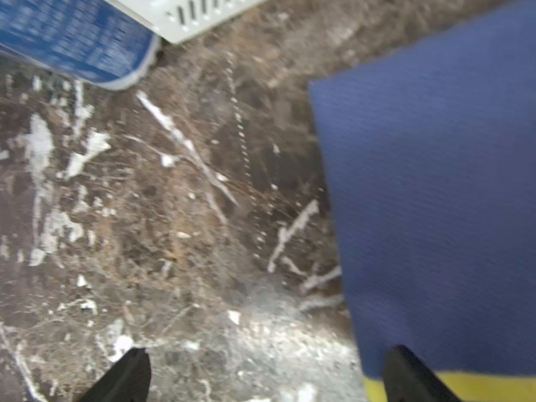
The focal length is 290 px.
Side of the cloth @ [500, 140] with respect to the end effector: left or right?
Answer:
right
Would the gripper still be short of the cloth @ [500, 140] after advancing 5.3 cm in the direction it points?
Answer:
no
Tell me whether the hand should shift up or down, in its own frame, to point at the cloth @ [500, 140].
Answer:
up
